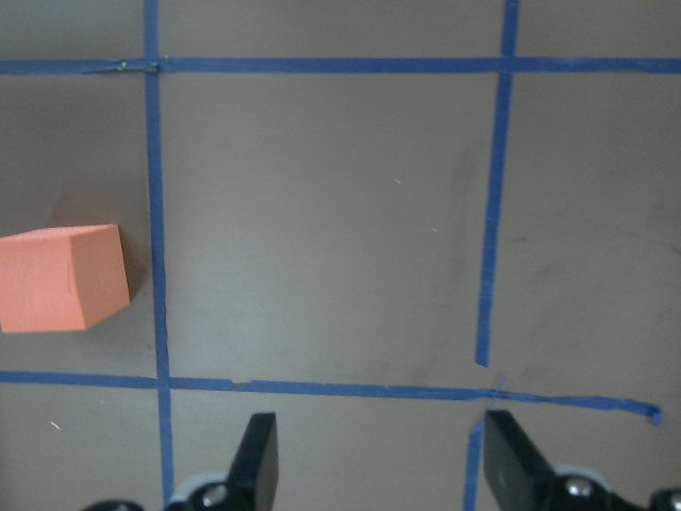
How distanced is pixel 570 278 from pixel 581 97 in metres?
0.124

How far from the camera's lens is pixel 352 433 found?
38.6 centimetres

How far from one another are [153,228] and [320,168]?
0.434ft

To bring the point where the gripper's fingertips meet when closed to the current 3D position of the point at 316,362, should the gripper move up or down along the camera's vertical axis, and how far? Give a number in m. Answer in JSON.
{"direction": "down", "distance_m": 0.023}

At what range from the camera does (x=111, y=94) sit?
13.77 inches

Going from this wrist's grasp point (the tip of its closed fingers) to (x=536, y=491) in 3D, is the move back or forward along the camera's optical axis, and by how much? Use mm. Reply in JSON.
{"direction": "back", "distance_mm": 49}

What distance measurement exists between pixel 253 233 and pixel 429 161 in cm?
13.6

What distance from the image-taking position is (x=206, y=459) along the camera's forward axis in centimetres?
39.8

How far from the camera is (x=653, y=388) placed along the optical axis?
36.5 centimetres

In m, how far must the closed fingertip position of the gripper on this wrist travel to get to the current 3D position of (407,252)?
0.209

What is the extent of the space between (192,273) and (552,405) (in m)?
0.289

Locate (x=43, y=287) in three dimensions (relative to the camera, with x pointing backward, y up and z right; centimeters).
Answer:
(-31.6, -2.0, -19.1)

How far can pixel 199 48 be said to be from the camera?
341 mm

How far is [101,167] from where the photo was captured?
36.0 cm

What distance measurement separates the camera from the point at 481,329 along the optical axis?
14.35 inches

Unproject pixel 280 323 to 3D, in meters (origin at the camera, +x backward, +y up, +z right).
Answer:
(-0.374, -0.050, -0.046)

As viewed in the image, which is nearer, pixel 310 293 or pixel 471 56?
pixel 471 56

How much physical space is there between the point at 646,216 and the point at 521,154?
0.319ft

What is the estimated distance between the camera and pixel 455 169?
34.4cm

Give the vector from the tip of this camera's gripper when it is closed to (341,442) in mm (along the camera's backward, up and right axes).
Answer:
(-228, -88, -13)

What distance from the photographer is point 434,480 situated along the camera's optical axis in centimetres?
38.9

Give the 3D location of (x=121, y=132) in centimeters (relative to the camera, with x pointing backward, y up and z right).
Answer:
(-35.4, 9.0, -15.8)

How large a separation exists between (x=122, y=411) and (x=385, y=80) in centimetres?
32.4

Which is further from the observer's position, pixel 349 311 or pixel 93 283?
pixel 349 311
